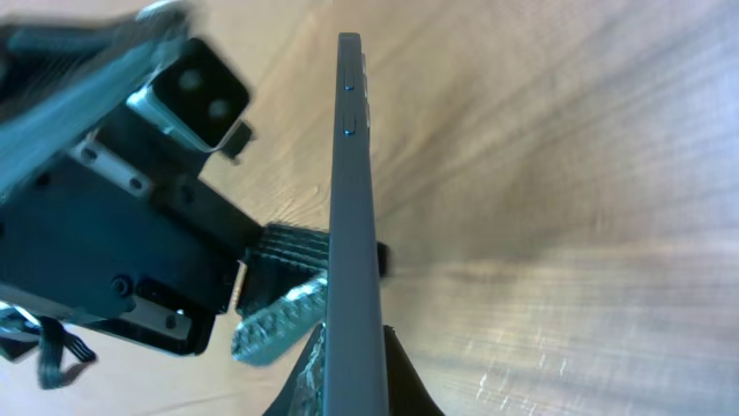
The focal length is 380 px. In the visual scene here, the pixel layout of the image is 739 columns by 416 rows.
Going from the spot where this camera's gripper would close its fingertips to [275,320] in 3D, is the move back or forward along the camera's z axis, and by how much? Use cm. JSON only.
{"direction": "forward", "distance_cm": 6.2}

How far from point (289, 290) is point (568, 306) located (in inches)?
6.45

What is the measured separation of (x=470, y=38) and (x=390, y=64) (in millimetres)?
97

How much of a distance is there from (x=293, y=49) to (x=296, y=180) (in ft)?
0.649

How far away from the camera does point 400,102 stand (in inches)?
13.71

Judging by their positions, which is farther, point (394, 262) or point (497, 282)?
point (394, 262)

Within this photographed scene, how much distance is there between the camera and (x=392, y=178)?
35.6 centimetres

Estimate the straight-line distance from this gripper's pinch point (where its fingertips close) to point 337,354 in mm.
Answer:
33

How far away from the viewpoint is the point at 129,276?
5.72 inches

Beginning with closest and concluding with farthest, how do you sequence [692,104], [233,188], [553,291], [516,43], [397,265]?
[692,104], [553,291], [516,43], [397,265], [233,188]

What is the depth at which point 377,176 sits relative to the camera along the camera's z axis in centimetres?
37.5

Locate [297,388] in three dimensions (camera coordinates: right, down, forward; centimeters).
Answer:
(-1.1, 3.0, 6.1)

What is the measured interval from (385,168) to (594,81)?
0.634ft

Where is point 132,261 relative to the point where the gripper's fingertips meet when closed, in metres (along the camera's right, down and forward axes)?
(-0.092, -0.013, 0.052)

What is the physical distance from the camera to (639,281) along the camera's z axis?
18.9 cm

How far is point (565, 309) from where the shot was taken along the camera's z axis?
0.220 m

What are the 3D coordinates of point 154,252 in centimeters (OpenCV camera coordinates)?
(-8.8, 1.9, 15.5)

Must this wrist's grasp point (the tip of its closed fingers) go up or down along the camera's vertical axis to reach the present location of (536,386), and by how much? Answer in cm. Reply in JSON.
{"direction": "down", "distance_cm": 7.8}

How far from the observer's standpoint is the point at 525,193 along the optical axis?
242 millimetres

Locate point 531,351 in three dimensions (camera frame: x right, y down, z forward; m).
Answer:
(0.105, 0.092, 0.236)

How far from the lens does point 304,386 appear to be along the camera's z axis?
62 mm

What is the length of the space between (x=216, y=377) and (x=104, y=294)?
31.82 inches

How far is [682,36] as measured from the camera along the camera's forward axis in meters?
0.177

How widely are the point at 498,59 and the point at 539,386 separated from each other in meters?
0.217

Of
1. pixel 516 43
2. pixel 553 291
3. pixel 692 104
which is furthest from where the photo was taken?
pixel 516 43

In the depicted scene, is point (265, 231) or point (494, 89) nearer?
point (265, 231)
